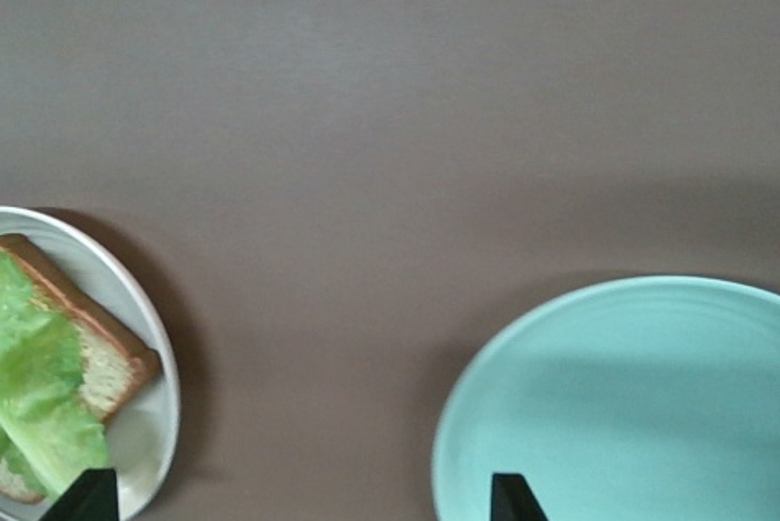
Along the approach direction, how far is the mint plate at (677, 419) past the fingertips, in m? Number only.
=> 0.113
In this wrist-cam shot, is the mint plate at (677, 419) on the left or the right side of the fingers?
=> right
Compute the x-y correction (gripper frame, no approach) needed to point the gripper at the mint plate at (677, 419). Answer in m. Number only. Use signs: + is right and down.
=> (0.157, 0.027)
